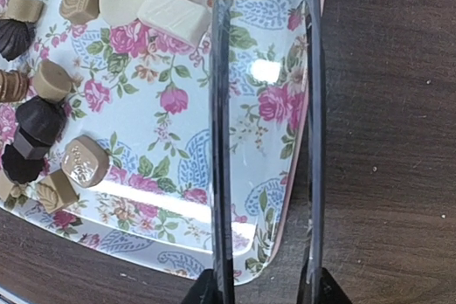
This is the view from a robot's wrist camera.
(1) If someone blew on the floral tray at (138, 99) from the side facing away from the middle of the photo, which way would it drift in the image, left or right?
Solution: Right
(2) Suppose the image is cut down the middle and the two halves trade places. Would the part of the floral tray at (138, 99) then sit in the right-hand half?
Solution: Yes
